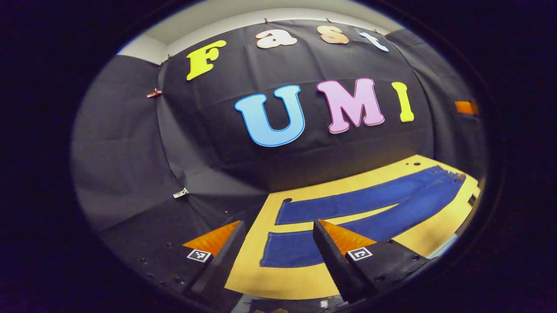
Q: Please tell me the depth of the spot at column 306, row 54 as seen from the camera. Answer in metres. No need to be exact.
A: 0.60
